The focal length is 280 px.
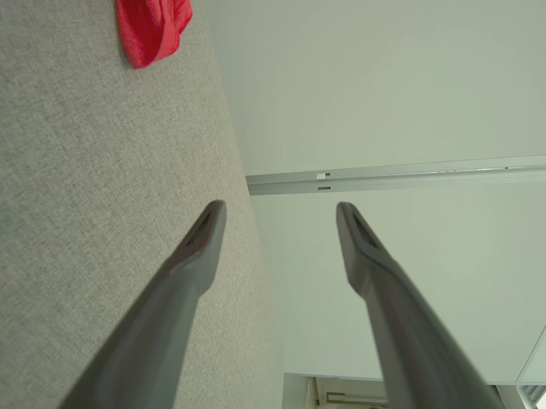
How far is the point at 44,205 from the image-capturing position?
124 millimetres

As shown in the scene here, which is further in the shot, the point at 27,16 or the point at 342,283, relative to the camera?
the point at 342,283

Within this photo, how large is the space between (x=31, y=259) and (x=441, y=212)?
0.85m

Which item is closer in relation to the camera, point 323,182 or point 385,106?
point 385,106

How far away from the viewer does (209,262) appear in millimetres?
86

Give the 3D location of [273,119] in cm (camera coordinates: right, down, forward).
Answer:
(0.1, -21.5, 69.3)

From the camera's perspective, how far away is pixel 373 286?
0.255 ft

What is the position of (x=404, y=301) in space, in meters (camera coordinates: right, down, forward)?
(0.033, 0.024, 0.070)

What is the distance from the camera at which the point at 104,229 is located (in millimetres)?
156

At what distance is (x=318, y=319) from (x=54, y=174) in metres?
1.06

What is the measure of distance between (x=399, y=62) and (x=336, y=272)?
24.85 inches

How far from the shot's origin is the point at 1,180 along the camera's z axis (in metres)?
0.11

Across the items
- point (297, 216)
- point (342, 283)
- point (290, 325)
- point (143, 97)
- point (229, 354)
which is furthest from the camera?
point (290, 325)

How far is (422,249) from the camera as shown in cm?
82.2

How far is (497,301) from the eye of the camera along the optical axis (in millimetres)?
871

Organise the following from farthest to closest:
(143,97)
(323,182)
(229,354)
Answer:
(323,182), (229,354), (143,97)

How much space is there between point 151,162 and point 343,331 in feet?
3.51

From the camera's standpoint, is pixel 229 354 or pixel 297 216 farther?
pixel 297 216

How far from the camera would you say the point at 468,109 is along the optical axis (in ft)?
2.02

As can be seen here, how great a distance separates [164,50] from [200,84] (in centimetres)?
10.6

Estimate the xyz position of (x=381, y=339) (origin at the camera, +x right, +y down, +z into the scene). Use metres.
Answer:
(0.028, 0.035, 0.072)

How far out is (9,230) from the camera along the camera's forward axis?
0.361 feet

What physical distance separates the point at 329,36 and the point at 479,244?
0.69 metres
